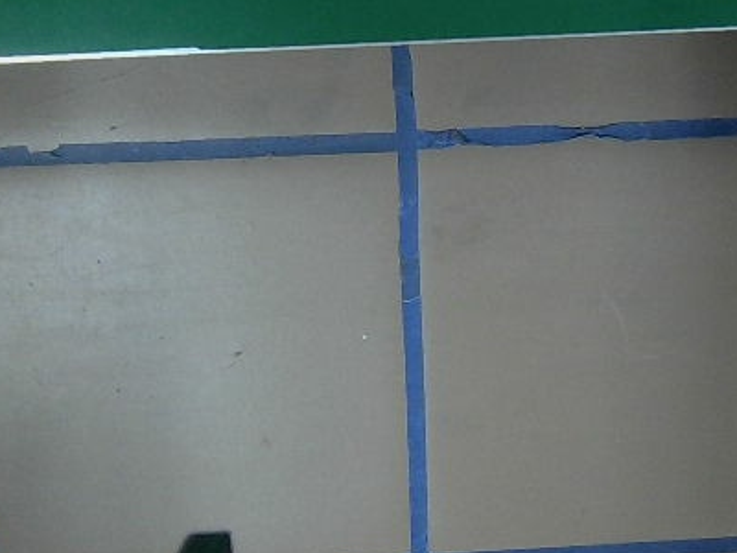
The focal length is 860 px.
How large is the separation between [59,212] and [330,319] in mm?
148

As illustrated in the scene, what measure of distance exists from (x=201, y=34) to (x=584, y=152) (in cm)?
20.0

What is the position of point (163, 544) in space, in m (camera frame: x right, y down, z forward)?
(-0.114, 0.149, 0.493)

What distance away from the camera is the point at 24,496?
487mm

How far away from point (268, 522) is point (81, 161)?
0.219 meters

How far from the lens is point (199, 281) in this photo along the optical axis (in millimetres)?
455

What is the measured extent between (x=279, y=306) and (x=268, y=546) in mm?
139

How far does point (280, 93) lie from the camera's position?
0.429 m

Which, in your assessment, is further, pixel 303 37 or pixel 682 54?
pixel 682 54

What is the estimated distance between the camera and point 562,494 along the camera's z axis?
1.576 ft

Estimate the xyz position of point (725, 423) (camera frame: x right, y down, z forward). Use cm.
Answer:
(19.8, 8.1, 46.8)

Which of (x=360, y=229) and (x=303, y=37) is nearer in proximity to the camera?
(x=303, y=37)

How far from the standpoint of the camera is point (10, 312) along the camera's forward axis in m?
0.461

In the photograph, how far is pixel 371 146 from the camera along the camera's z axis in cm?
43.5

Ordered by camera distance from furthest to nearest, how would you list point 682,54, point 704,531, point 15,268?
point 704,531, point 15,268, point 682,54

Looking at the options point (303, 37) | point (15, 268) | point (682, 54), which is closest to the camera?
point (303, 37)

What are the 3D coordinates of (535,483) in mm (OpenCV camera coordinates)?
(93, 116, 479)

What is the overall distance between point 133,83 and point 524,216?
0.683ft

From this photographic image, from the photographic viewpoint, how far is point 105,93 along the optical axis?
0.431 meters

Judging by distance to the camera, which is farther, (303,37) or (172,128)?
(172,128)

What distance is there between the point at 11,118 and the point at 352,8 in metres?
0.194

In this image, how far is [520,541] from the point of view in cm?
48.8

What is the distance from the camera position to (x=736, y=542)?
48.6 centimetres
